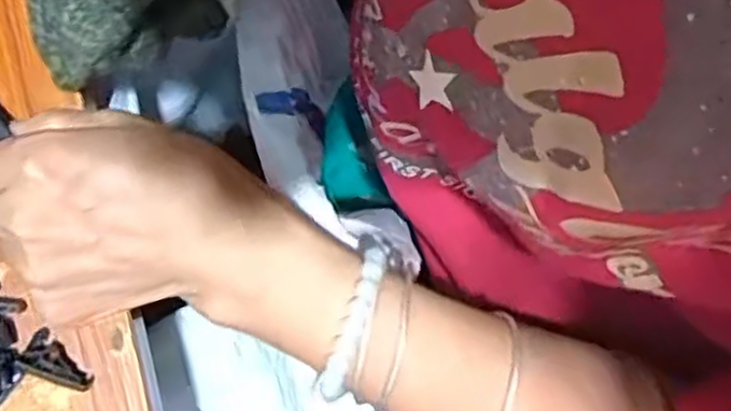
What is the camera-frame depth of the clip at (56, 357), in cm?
30.1
